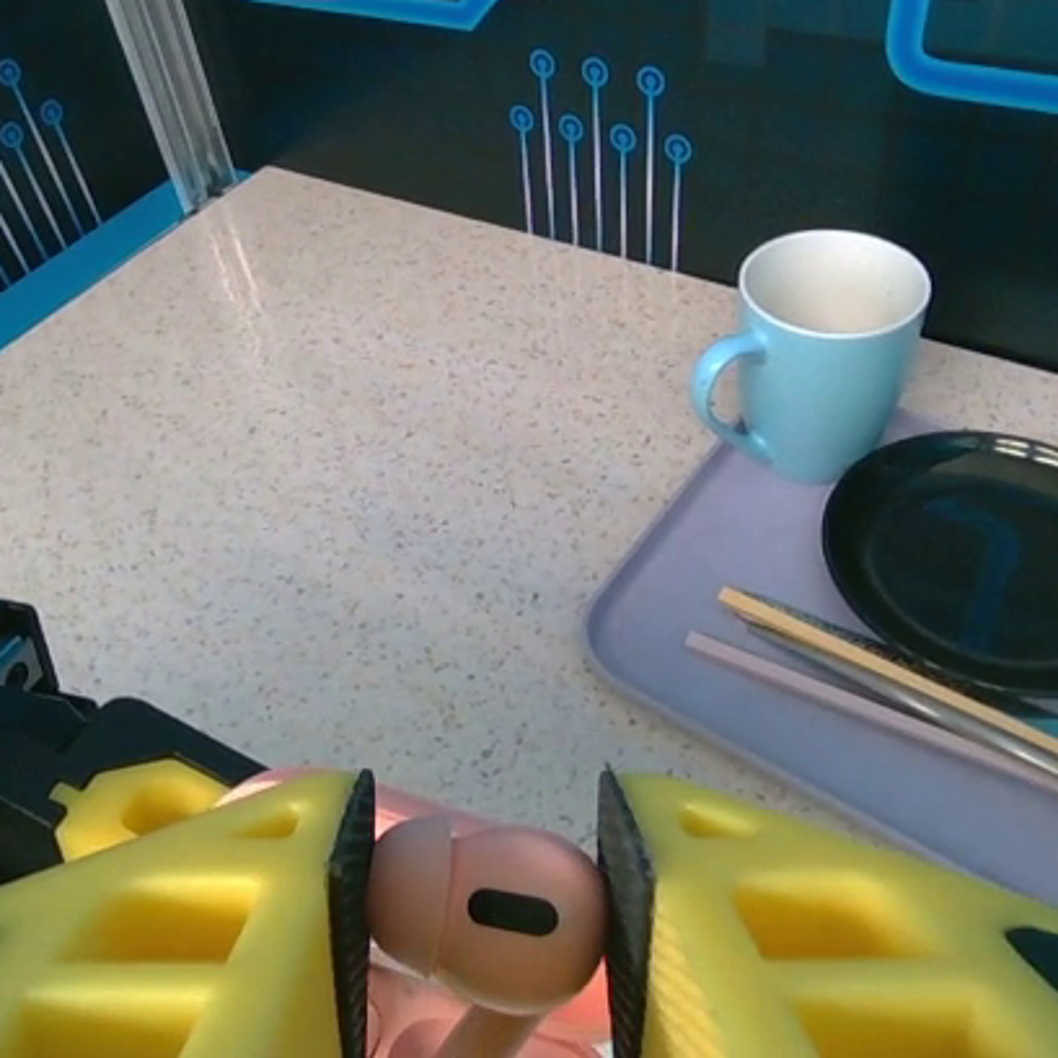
If this photo were printed on thin paper and viewed from the back against a light, which side would the pale blue mug be on, right or left?

left

Is the shiny black plate located at (1012, 554) closer to the image's right edge than to its left edge?

yes

